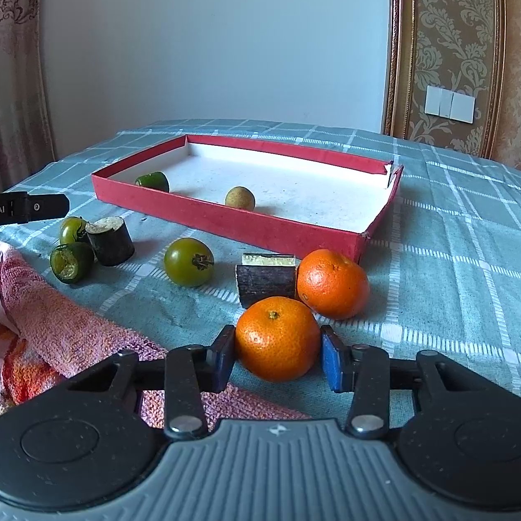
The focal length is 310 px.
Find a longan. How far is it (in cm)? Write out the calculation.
Position in the image: (240, 198)
Edge pixels: (227, 195), (255, 200)
Apparent span = √((255 - 227)² + (200 - 195)²) = 28 px
Actual span ≈ 2.6 cm
Distance from the camera = focal length · actual span / apparent span = 310 · 2.6 / 28 = 28.8 cm
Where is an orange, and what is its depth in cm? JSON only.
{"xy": [277, 335], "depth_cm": 12.0}
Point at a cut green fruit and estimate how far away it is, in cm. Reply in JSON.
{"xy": [71, 262], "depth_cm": 19.8}
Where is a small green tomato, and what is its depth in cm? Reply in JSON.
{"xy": [71, 230], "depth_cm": 22.2}
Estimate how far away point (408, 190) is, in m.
0.364
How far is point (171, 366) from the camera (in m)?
0.080
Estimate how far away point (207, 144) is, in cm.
44.0
